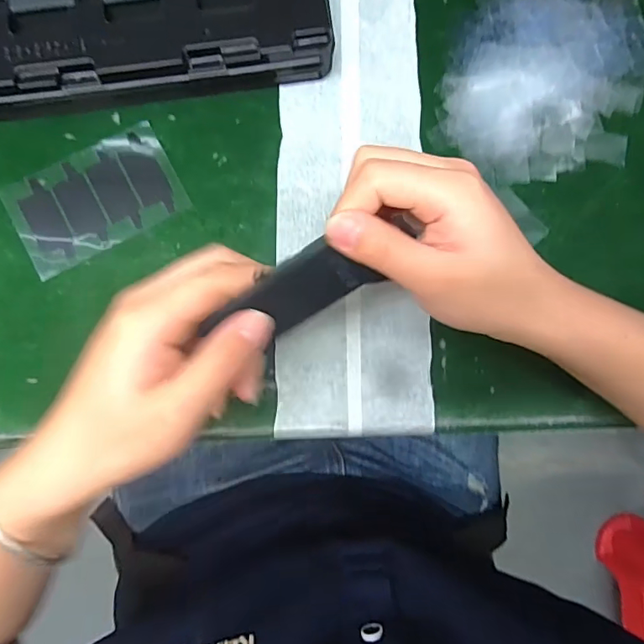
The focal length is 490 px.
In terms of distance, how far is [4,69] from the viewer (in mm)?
256

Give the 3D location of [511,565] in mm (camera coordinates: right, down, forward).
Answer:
(452, 568, 1217)

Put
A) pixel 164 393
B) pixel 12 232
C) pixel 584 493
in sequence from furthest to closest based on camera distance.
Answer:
pixel 584 493 > pixel 12 232 > pixel 164 393

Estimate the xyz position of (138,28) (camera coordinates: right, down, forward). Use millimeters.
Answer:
(-103, -165, 262)

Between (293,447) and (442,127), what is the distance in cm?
34.2

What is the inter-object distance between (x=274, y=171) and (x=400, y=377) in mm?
147

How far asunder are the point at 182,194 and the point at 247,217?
41 millimetres

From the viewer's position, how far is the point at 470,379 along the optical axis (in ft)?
0.98

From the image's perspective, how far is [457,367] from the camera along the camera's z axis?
0.30 m

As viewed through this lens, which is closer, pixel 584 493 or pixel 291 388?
pixel 291 388

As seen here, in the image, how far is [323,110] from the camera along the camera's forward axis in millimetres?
298

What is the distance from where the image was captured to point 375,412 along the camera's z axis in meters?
0.29

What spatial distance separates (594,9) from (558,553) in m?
1.20

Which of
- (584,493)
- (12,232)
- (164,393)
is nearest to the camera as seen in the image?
(164,393)

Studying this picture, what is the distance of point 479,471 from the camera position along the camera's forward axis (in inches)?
20.75

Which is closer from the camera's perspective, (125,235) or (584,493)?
(125,235)

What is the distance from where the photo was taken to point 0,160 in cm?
28.9

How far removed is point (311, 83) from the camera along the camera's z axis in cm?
29.8

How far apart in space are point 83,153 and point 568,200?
30.3 cm

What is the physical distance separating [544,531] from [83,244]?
49.09 inches

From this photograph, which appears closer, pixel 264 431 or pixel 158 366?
pixel 158 366

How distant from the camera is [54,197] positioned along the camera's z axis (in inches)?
11.37

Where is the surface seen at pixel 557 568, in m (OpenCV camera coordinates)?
(0.540, 0.554, 1.168)
